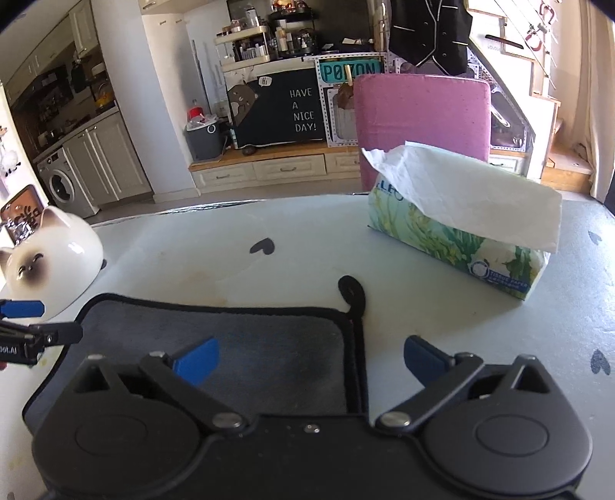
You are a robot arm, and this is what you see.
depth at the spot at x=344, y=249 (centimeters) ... 27.2
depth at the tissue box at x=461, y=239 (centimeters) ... 20.0
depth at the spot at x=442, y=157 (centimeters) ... 21.2
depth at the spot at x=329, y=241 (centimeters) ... 28.2
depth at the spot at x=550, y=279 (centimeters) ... 20.4
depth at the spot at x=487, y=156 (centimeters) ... 130.3
